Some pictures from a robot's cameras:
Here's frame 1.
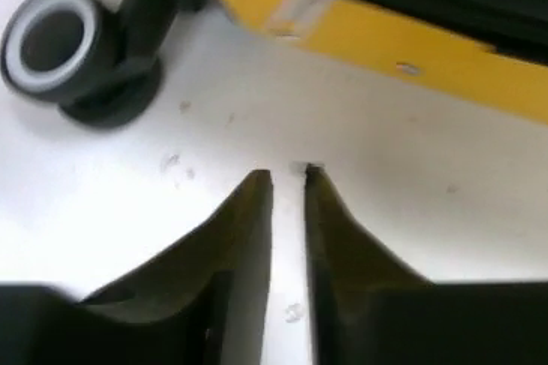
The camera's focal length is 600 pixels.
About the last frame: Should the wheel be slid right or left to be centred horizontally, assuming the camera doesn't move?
right

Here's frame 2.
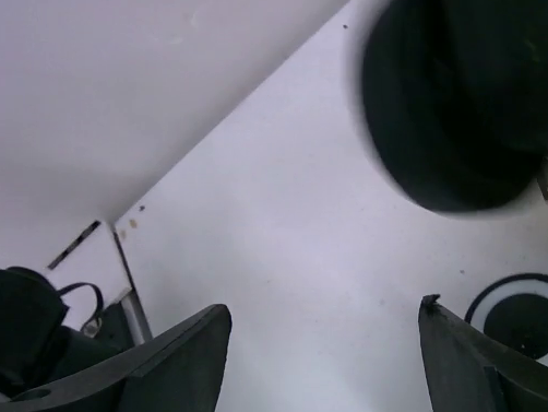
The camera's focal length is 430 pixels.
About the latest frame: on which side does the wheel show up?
right

